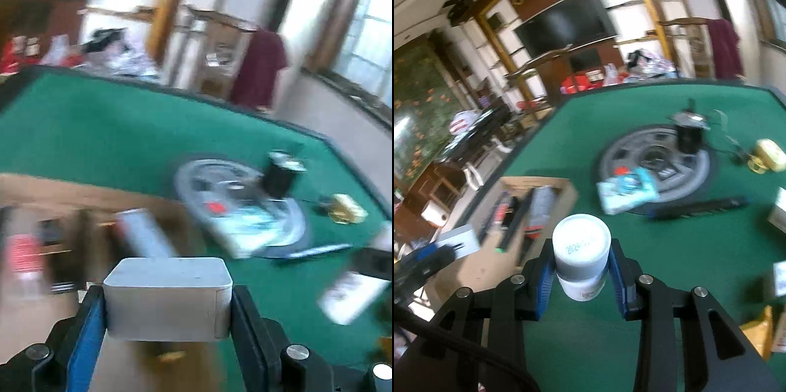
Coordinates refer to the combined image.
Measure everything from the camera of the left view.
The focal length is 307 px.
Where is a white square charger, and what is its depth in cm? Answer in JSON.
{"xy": [167, 298], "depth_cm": 10.8}
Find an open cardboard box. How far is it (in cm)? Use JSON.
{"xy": [22, 332], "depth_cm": 19.5}
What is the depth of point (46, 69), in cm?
64.2
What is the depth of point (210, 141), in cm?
53.3
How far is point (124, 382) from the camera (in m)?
0.190
